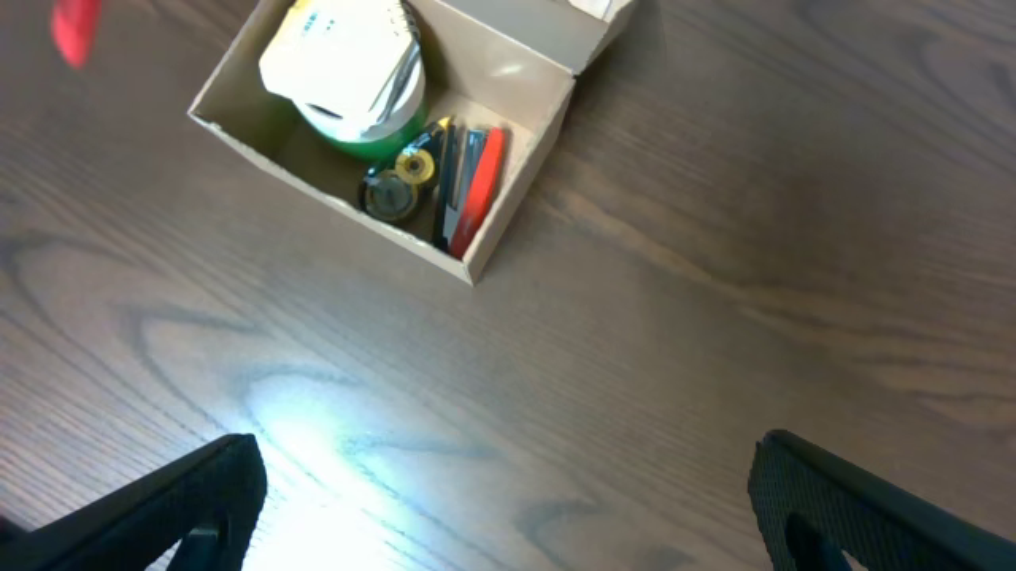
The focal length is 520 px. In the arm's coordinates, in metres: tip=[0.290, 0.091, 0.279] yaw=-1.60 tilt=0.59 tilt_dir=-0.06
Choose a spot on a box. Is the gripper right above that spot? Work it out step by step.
Box: at (510, 48)
Where the gripper would land: (495, 391)
Gap right in the picture ≈ 0.007 m
Gap up in the picture ≈ 0.214 m
Picture right, in the arm's axes = (cos(yaw), sin(yaw)) = (cos(-1.60), sin(-1.60)) = (-0.029, -1.000)
Picture up, in the arm's axes = (-sin(yaw), cos(yaw)) = (1.000, -0.029)
Move = gap right * picture right + gap up * picture up = 0.007 * (-0.029, -1.000) + 0.214 * (1.000, -0.029) = (0.214, -0.013) m
New position = tip + move = (0.290, 0.091) + (0.214, -0.013) = (0.504, 0.078) m
Length of the move = sqrt(0.214^2 + (-0.013)^2) = 0.214 m
Lined up (within 0.02 m)? 0.214 >= 0.02, so no
